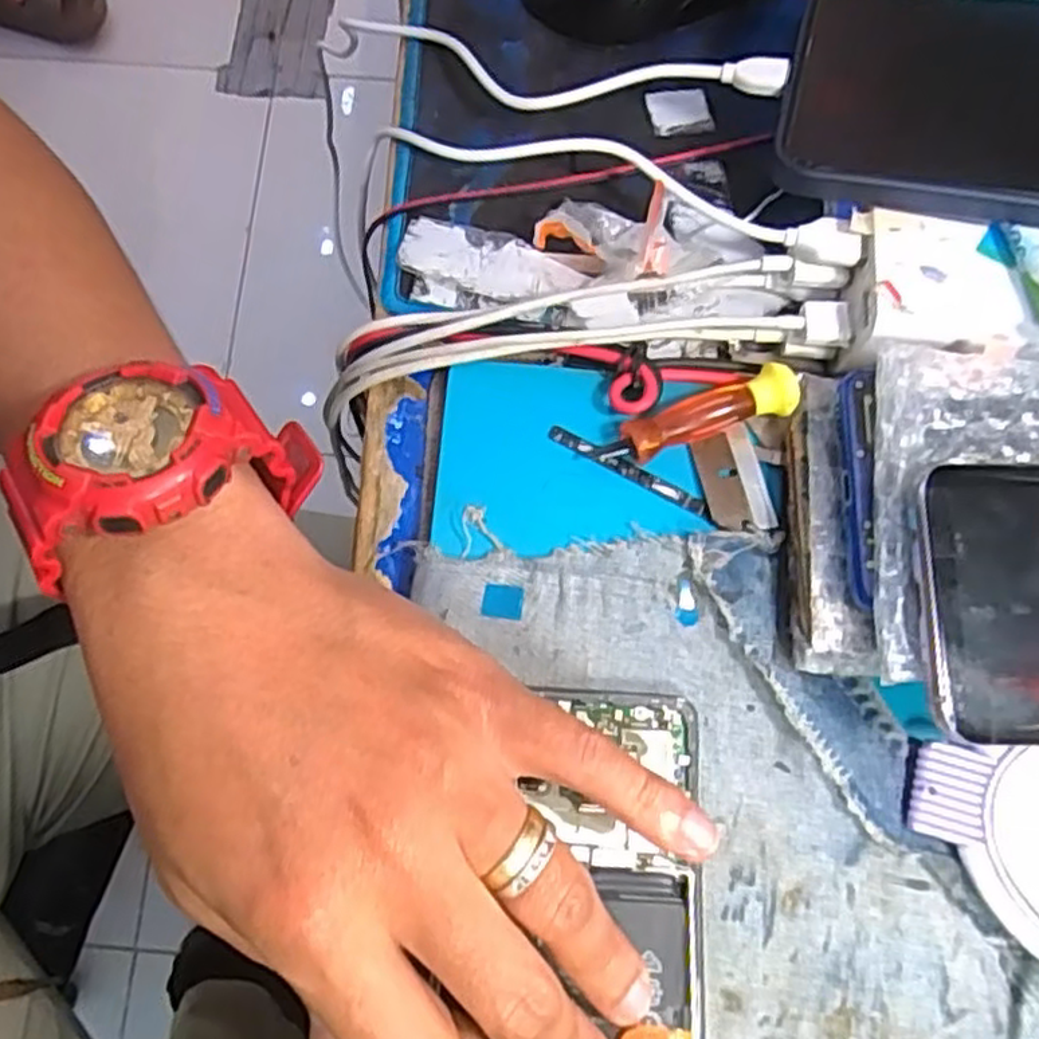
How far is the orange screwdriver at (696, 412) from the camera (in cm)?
26.9
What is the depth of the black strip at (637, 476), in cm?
27.3
